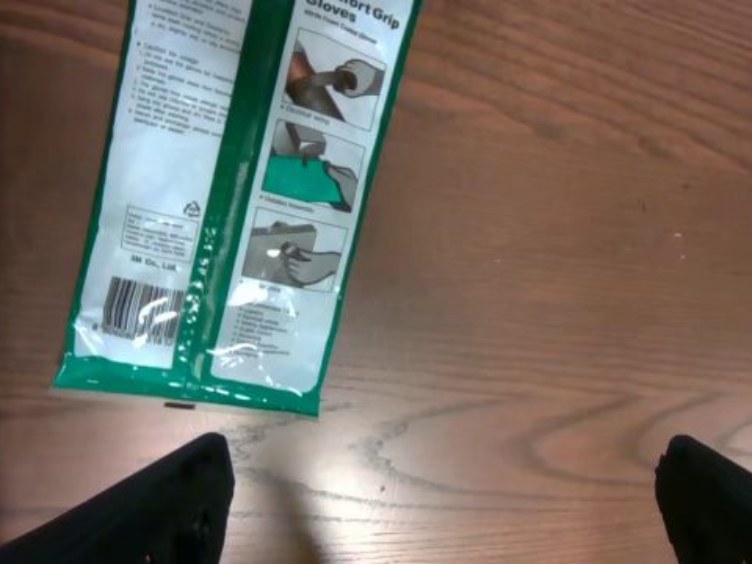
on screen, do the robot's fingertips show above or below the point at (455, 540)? The robot's fingertips appear above the point at (455, 540) in the photo.
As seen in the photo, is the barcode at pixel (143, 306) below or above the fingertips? In the photo, the barcode at pixel (143, 306) is above the fingertips.
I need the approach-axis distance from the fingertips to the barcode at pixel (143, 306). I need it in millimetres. 162 millimetres in the pointing direction.
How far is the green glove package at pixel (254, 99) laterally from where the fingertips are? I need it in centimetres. Looks like 9.6 centimetres left.
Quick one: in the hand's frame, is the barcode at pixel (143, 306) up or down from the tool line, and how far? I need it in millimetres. You'd move 56 millimetres down.
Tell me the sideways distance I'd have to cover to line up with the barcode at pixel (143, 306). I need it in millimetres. 156 millimetres left.
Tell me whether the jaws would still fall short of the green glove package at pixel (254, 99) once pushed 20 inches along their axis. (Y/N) N.
